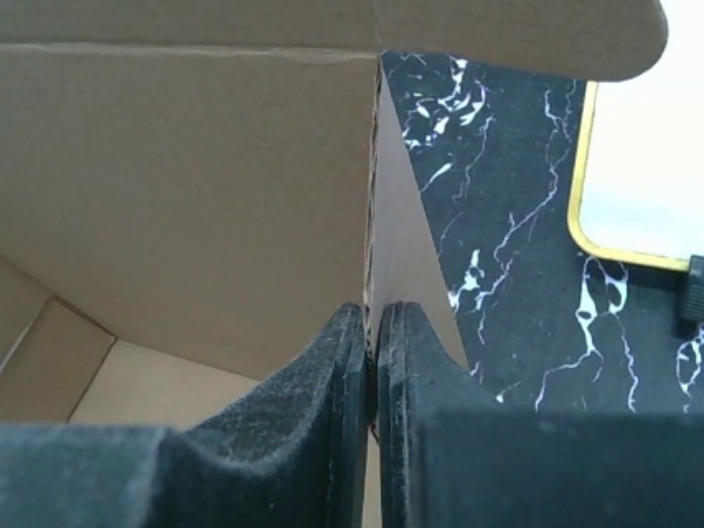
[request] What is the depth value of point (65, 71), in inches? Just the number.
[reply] 6.2
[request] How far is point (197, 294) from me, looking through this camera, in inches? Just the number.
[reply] 10.9
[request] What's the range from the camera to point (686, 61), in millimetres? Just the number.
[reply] 296
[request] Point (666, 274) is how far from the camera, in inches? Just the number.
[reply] 13.2
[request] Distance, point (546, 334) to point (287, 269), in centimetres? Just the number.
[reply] 18.0
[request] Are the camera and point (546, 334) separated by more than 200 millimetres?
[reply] yes
